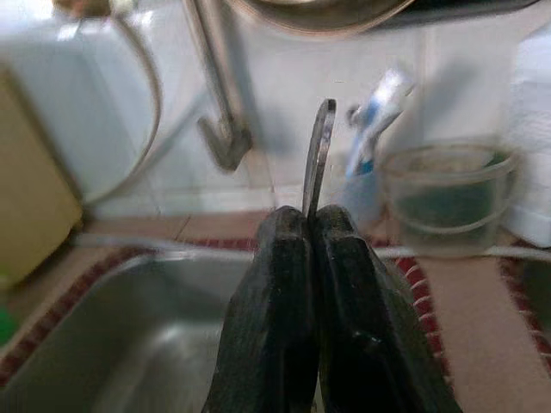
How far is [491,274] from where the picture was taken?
32.3cm

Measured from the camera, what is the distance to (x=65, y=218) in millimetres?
505

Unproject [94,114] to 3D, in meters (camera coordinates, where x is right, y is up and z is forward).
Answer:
(-0.248, 0.121, 0.469)

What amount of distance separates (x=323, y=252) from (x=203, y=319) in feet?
1.58

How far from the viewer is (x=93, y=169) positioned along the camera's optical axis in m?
0.52

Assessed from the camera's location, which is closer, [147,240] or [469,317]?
[469,317]

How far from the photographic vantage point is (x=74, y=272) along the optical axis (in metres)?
0.46

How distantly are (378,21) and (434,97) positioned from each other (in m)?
0.11

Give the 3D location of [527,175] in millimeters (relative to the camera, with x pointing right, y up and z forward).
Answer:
(229, 25, 316)

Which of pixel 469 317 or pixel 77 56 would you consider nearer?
pixel 469 317

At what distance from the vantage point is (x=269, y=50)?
1.246ft

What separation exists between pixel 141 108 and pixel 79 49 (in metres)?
0.10

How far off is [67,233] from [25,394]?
21.7cm

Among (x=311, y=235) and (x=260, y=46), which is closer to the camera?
(x=311, y=235)

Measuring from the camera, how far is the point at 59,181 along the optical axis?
50.4 cm

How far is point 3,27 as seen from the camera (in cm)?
42.9

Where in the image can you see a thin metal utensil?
(318,155)

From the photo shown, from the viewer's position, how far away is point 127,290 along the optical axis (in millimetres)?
471
